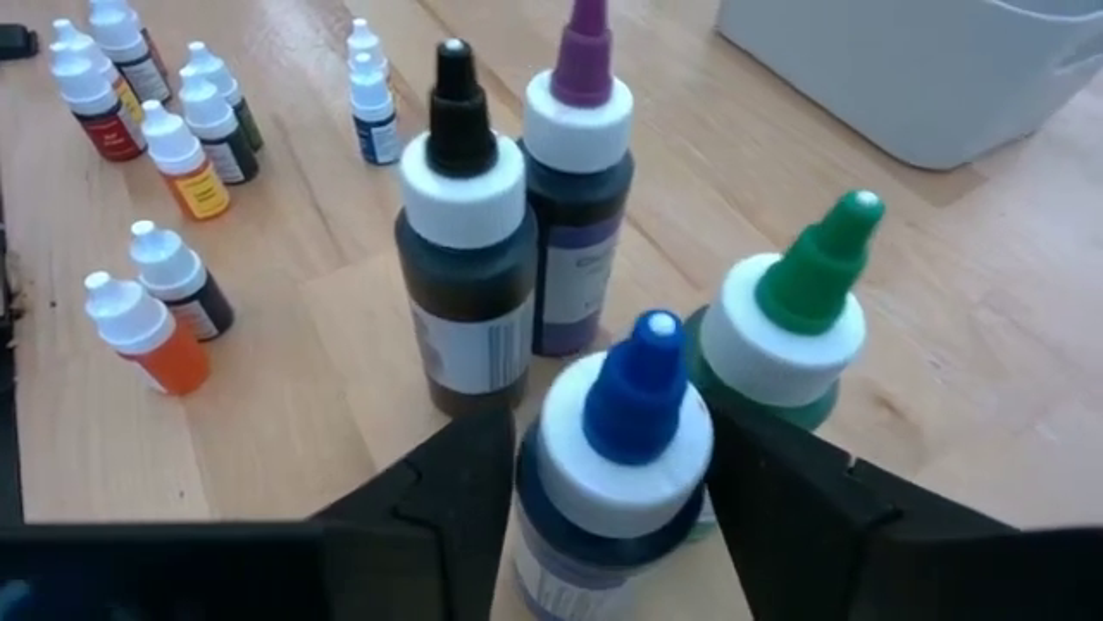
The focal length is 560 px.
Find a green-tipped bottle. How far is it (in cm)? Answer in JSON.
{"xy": [776, 335], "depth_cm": 9.6}
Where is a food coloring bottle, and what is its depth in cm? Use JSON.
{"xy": [614, 456], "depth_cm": 8.1}
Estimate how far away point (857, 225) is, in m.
0.084
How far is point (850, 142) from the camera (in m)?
0.309
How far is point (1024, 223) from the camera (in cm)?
27.7
